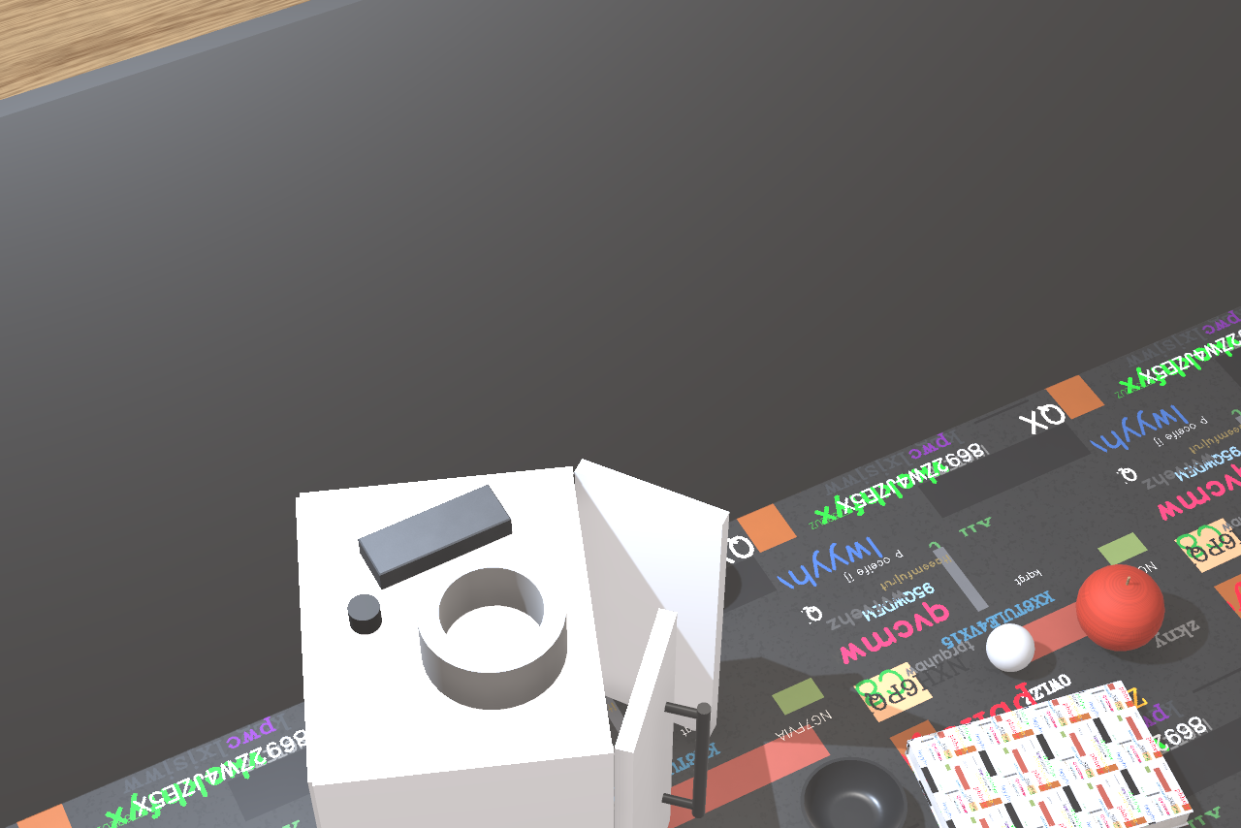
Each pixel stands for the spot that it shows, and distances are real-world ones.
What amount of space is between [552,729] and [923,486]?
2.143ft

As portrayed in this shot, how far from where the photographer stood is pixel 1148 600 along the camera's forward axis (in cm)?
197.0

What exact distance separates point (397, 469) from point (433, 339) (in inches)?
7.27

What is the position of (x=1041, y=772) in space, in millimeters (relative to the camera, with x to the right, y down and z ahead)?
(359, 306, 1908)

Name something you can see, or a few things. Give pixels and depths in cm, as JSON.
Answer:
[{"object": "cap", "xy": [365, 614], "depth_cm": 164.3}]

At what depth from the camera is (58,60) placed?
3736 mm

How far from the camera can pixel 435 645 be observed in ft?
5.216

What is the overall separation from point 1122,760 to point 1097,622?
12.7 centimetres

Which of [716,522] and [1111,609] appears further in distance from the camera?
[1111,609]

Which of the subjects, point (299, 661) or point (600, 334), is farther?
point (299, 661)

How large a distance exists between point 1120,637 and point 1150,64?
0.799m

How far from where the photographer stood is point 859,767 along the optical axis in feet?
6.278

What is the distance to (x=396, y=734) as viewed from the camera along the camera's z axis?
159.8 cm

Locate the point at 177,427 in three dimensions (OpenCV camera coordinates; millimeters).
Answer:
(-425, 13, 2148)

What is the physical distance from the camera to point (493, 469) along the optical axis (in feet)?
7.997

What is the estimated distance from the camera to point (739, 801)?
1915 mm

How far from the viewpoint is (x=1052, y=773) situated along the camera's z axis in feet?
6.259

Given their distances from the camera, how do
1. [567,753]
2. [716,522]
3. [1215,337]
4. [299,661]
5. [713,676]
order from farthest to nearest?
[299,661] → [1215,337] → [713,676] → [716,522] → [567,753]
